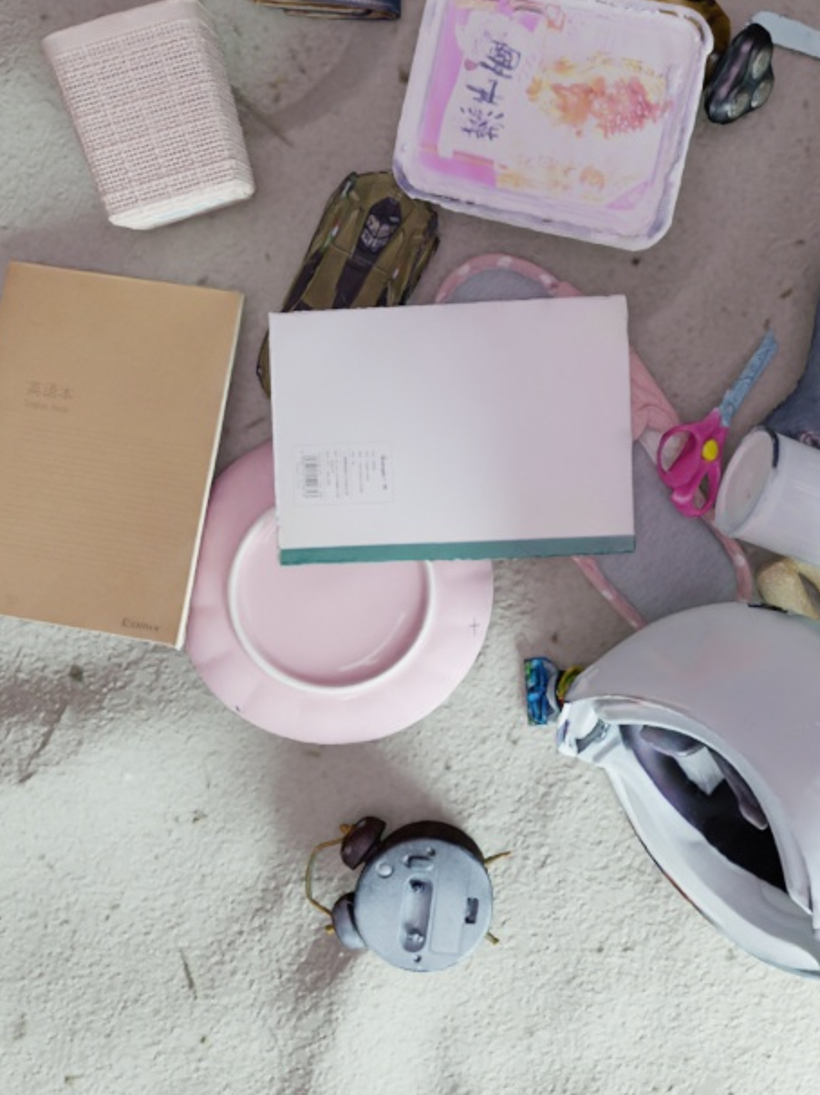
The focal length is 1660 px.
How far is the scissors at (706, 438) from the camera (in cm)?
98.6
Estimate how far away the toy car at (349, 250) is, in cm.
99.0
